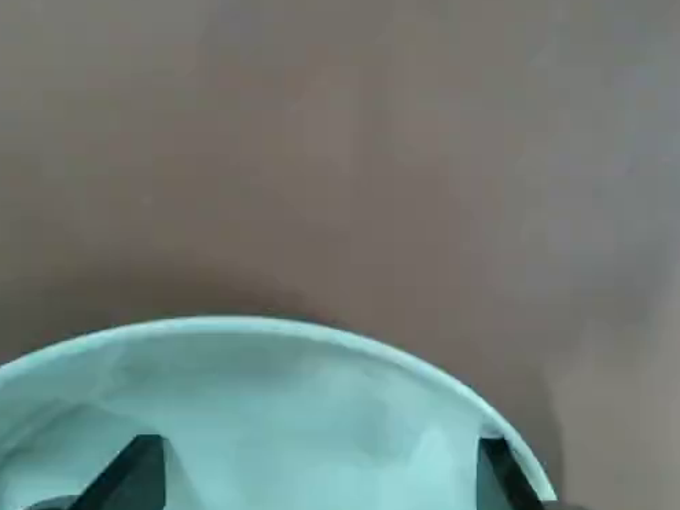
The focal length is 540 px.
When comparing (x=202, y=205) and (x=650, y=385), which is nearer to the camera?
(x=202, y=205)

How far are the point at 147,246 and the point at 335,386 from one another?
0.060m

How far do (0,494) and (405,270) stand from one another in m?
0.119

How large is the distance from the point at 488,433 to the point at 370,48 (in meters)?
0.101

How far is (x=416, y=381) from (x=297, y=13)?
0.095 meters

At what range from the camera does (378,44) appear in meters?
0.131

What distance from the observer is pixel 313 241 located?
0.456 feet

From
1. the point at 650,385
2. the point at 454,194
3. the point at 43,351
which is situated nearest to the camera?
the point at 43,351

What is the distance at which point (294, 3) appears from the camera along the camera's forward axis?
0.126 metres

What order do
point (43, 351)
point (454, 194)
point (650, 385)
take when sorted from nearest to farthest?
point (43, 351) → point (454, 194) → point (650, 385)

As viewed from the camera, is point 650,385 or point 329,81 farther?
point 650,385

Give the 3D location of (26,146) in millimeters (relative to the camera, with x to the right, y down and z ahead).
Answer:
(-72, -25, 125)

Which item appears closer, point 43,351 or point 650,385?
point 43,351

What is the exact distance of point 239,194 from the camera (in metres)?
0.134

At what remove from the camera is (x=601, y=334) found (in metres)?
0.159

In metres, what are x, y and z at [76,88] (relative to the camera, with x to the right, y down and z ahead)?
(-0.060, -0.038, 0.124)

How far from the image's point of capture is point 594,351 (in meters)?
0.160

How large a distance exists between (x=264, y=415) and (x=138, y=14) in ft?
0.337

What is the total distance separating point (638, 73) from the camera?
143 millimetres

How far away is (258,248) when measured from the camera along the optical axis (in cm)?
13.8

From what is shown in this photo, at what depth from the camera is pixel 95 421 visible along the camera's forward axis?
13.5 centimetres

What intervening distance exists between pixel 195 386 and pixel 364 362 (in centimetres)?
4.4

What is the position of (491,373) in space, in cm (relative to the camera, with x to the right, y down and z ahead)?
(4.5, 3.5, 15.6)
